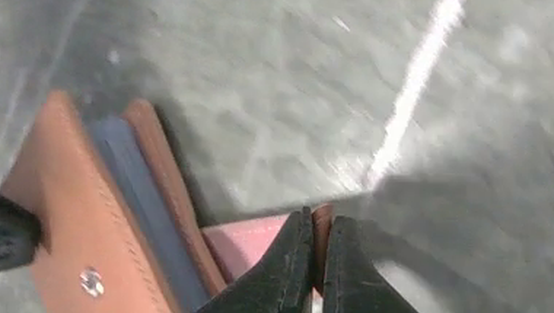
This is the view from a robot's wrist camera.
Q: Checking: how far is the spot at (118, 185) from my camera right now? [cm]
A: I'd estimate 18.5 cm.
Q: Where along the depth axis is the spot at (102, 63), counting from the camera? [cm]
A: Depth: 21.4 cm.
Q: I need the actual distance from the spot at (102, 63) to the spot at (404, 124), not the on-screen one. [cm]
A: 11.2 cm or so.
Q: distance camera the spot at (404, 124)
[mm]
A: It's 146 mm away.
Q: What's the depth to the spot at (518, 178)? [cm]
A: The camera is 13.0 cm from the spot at (518, 178).
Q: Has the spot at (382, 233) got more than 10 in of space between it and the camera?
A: no
